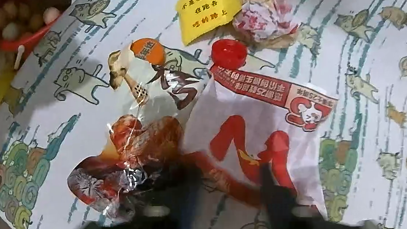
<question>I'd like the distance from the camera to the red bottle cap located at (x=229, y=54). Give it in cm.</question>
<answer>18.3 cm.</answer>
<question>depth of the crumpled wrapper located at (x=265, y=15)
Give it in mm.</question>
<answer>161 mm.</answer>
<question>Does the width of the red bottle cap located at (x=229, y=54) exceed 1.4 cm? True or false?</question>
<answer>True.</answer>
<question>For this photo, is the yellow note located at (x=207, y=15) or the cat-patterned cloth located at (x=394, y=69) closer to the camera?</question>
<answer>The yellow note.</answer>
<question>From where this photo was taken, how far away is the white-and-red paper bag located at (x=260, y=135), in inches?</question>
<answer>6.5 in.</answer>
